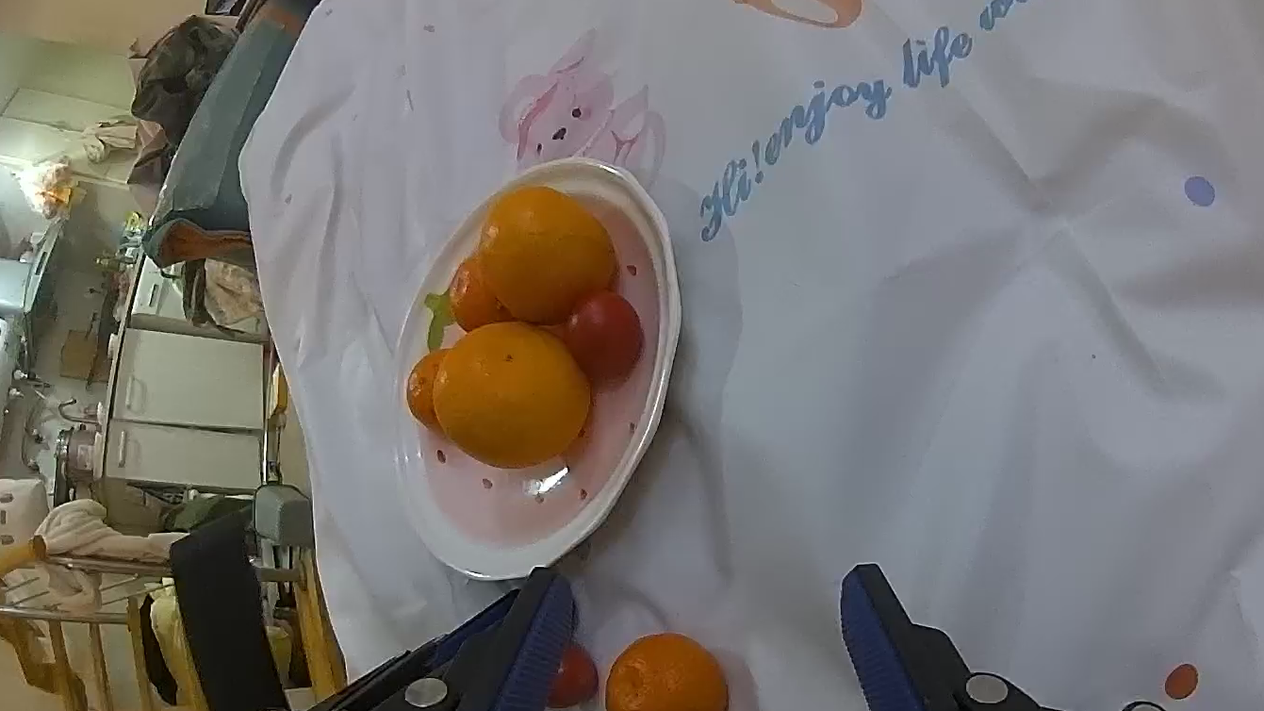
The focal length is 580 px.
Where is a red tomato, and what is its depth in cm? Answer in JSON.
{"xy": [605, 338], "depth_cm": 22.1}
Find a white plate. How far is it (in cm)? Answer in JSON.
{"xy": [490, 520], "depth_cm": 26.4}
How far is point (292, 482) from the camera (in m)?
1.824
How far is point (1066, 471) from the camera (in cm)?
13.4
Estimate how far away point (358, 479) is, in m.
0.323
